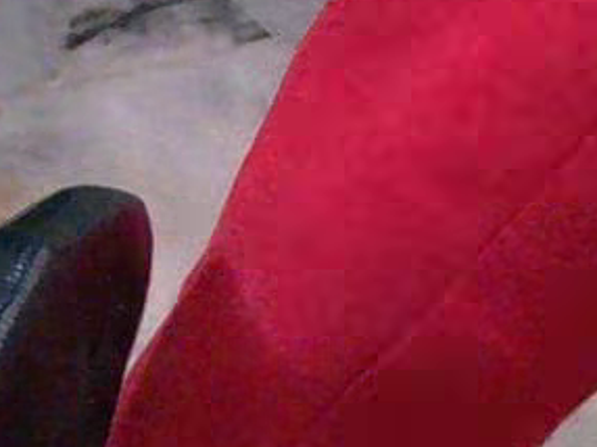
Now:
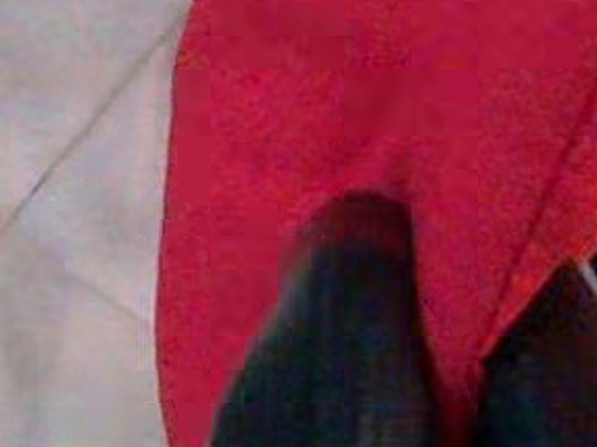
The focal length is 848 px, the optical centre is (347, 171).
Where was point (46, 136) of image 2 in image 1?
hidden
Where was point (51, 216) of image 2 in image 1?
hidden
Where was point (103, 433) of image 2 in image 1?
out of view
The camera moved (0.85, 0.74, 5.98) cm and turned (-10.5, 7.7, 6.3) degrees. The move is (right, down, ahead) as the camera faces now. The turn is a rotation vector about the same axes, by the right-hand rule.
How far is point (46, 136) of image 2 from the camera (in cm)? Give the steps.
Match in image 1: hidden, so can't triangulate
Depth by eye ≈ 67.0 cm
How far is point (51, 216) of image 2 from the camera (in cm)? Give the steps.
Match in image 1: hidden, so can't triangulate
Depth by eye ≈ 66.2 cm
